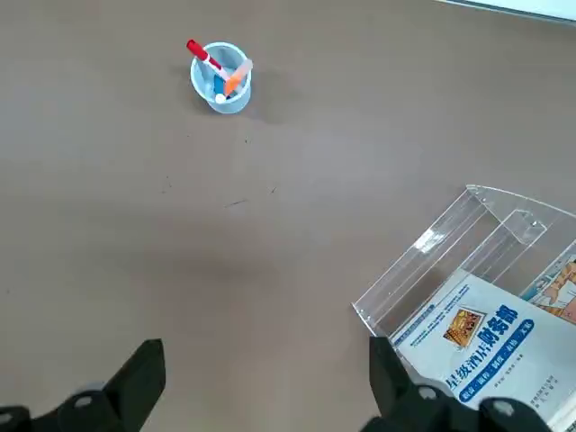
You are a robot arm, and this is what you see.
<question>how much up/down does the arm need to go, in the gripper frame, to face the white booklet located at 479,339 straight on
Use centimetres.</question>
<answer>15 down</answer>
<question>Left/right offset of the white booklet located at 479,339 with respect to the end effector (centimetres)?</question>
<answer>27 right</answer>
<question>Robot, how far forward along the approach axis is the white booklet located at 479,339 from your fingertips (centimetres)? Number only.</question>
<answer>30</answer>
